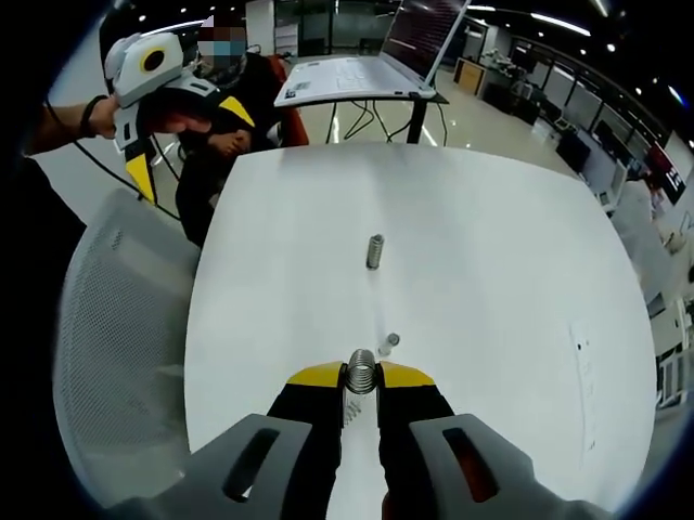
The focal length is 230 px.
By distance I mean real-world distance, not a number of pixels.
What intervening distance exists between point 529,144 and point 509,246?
366.7cm

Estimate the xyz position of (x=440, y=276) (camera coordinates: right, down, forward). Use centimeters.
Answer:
(11.1, 1.6, 28.6)

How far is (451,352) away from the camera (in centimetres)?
23.5

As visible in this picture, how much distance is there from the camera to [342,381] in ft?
0.30

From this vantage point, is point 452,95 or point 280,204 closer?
point 280,204

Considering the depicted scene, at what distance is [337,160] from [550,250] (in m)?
0.45

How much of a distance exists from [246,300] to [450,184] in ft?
1.27

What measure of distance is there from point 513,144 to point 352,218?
3.27 metres

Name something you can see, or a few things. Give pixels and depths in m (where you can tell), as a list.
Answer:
- mesh chair (120, 326)
- spring (360, 372): 0.104 m

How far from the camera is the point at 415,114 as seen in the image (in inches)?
19.65

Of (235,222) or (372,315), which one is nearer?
(372,315)

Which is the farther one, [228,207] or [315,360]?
[228,207]

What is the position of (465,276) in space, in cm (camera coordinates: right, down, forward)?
(14.9, 1.6, 28.7)

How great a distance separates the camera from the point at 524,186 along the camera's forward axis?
0.42 meters

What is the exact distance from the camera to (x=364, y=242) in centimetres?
30.8

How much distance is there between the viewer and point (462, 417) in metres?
0.06

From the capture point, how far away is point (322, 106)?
233.4cm

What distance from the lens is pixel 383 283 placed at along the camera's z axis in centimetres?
27.7
